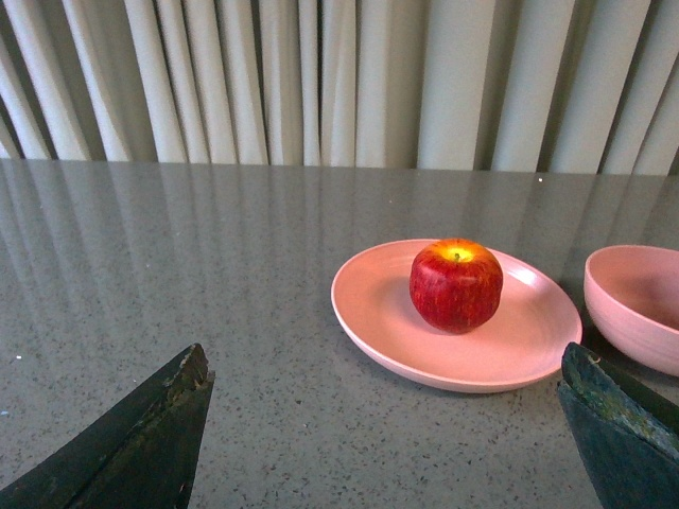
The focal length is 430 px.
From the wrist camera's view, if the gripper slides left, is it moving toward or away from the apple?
Away from.
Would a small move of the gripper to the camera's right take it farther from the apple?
No.
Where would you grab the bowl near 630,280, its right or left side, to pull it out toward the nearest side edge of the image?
Right.
